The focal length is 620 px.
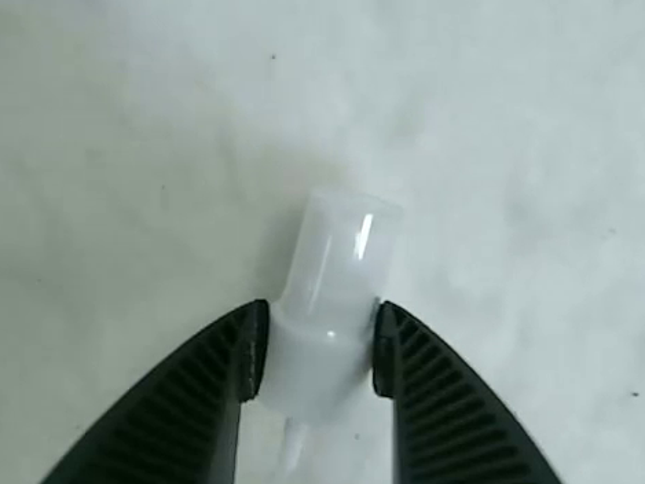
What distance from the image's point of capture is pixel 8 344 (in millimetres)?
148

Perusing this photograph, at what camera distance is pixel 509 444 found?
9.2 centimetres

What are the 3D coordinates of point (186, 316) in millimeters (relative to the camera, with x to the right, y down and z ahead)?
(-31, 17, 144)

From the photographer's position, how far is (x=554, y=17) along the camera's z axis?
0.124 meters

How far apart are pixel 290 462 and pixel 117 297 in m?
0.056

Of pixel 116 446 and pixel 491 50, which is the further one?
pixel 491 50

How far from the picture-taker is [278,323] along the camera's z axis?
0.131 meters

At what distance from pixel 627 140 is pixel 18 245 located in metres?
0.134

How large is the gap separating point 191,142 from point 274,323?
4.3 cm

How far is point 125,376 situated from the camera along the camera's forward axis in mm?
148

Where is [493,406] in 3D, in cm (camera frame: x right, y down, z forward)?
(2.8, 2.7, 10.0)

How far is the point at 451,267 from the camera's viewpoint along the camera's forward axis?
0.451ft

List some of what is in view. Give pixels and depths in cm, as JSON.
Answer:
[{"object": "table", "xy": [548, 92], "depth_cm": 12.7}]

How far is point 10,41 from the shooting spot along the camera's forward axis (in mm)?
131

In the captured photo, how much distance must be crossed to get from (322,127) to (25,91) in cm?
6.3

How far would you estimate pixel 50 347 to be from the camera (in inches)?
5.80

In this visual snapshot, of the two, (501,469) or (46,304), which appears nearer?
(501,469)
